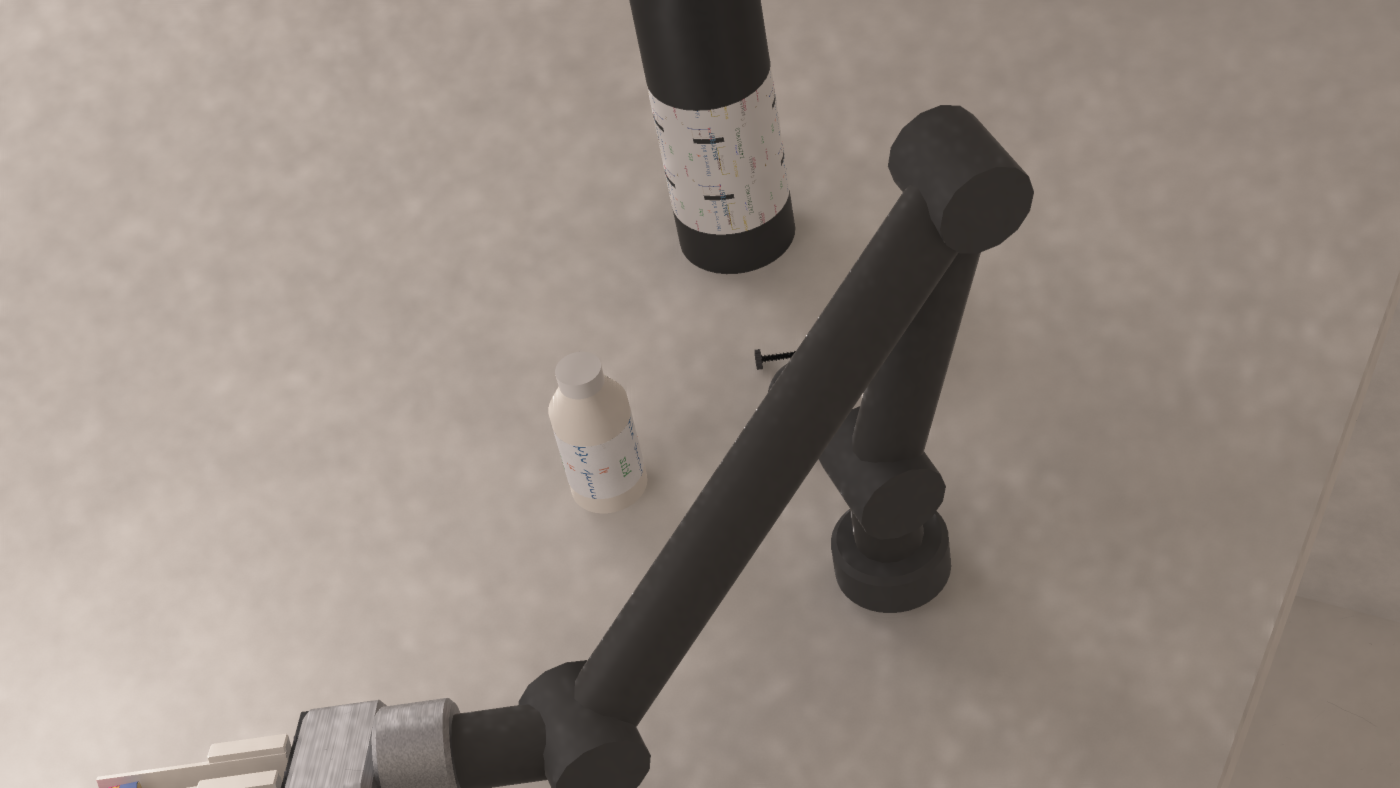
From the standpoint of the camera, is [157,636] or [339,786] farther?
[157,636]

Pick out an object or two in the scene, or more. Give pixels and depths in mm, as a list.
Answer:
- bottle [596, 436]: 1348 mm

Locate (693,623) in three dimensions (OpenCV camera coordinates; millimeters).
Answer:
(-4, 125, 1140)

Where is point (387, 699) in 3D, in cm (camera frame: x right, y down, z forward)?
(-19.7, 19.3, 132.2)

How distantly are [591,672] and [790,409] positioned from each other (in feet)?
0.595

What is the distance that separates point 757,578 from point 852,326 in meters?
0.278

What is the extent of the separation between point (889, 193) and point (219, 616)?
1.912 feet

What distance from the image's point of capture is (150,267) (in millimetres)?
1648

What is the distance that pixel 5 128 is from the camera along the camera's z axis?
1.804 metres

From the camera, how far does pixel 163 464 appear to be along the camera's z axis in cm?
149.5

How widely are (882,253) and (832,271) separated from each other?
41.2cm

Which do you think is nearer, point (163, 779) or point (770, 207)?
point (163, 779)

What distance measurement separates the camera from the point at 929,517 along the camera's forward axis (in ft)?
4.140

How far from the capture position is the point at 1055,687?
125.5 cm

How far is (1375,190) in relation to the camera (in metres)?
1.506

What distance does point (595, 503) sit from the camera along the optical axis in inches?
54.96

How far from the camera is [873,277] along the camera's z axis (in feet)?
3.668

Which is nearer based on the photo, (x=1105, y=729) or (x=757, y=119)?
(x=1105, y=729)
